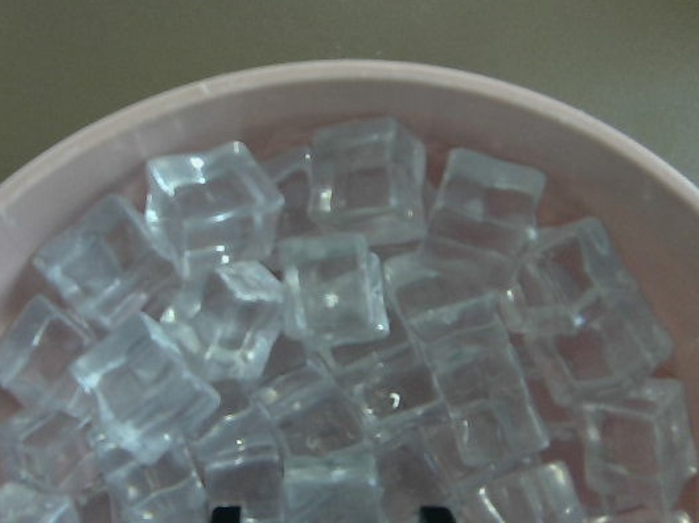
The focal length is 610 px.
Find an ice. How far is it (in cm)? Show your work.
Position in the image: (227, 185)
Edge pixels: (148, 221), (280, 195)
Size in pixels = √((280 − 148)² + (221 − 195)²) = 135 px
Actual size ≈ 3.0 cm
Distance from the camera = focal length × actual size / size in pixels = 610 × 3.0 / 135 = 13.6 cm
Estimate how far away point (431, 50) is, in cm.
21.6
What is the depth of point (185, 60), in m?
0.212
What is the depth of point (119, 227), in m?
0.135
